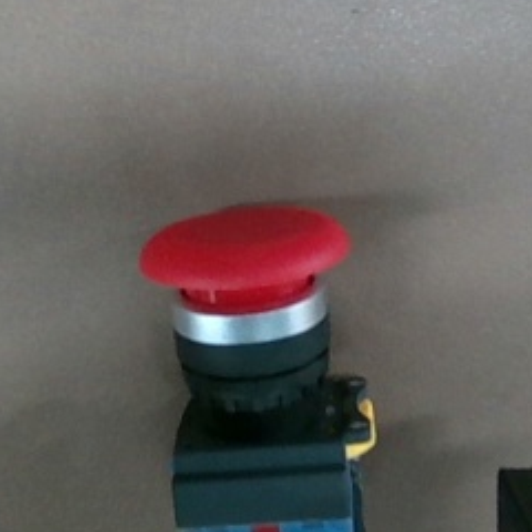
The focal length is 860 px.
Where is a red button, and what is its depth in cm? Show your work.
Position in the image: (240, 260)
Edges: (140, 260), (340, 260)
Span in pixels = 340 − 140 = 200 px
Actual span ≈ 3.7 cm
Depth = focal length × actual span ÷ span in pixels = 860 × 3.7 ÷ 200 = 15.9 cm
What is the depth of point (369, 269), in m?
0.179
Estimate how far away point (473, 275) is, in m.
0.178
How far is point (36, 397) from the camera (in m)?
0.185
